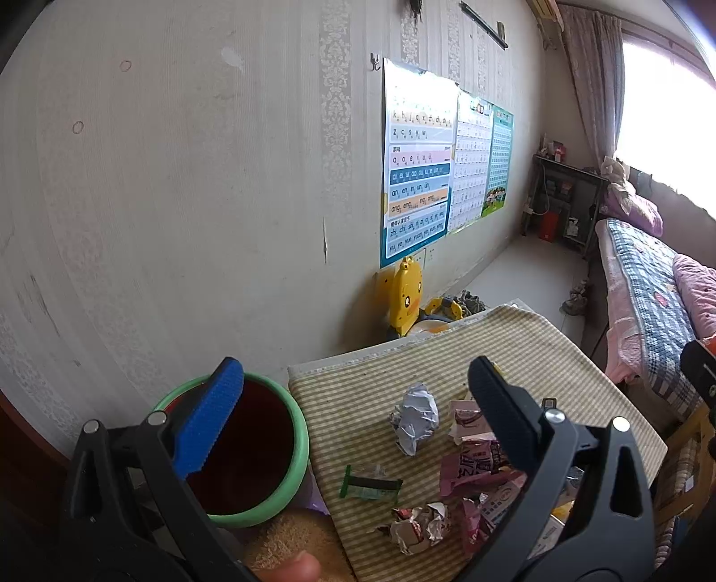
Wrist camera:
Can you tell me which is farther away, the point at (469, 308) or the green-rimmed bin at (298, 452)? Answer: the point at (469, 308)
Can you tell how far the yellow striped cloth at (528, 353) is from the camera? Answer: 43.1 centimetres
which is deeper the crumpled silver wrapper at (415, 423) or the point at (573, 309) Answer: the point at (573, 309)
